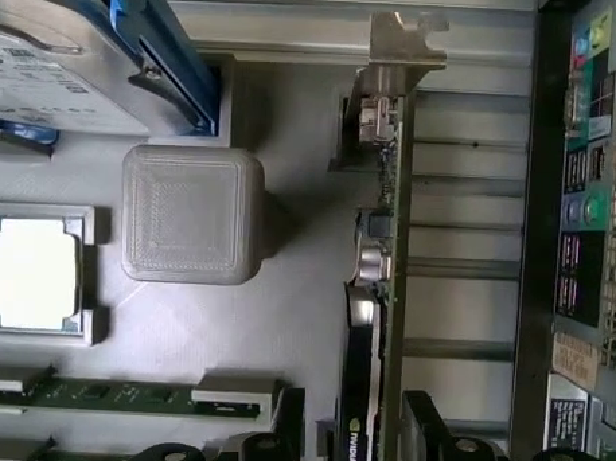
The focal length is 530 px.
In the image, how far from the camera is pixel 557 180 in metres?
0.24

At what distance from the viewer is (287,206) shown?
0.825 ft

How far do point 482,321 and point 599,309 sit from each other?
63mm

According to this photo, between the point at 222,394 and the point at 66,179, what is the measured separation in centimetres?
12.5

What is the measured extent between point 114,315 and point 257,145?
10.6cm

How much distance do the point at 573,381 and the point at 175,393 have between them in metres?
0.17

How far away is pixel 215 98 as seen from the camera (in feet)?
0.70

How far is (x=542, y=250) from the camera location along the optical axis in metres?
0.24

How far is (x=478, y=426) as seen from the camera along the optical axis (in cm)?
25.2

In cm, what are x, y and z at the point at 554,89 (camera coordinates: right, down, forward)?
(10.9, -6.3, 23.6)

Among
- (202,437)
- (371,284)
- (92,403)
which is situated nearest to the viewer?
(371,284)

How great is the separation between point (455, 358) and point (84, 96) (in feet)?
0.65

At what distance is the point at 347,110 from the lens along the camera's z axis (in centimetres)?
20.3

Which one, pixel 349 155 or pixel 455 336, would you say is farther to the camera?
pixel 455 336

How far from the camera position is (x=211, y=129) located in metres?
0.22

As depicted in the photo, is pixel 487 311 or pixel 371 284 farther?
pixel 487 311

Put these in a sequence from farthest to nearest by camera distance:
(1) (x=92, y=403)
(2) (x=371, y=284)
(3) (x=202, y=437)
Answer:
1. (3) (x=202, y=437)
2. (1) (x=92, y=403)
3. (2) (x=371, y=284)

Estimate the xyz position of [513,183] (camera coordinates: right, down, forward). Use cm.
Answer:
(9.8, -2.3, 25.4)

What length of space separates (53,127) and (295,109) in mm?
108

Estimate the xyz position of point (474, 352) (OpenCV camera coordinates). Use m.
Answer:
(0.081, 0.060, 0.254)

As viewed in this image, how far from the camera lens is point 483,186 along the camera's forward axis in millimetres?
255

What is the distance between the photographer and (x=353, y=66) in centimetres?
25.3
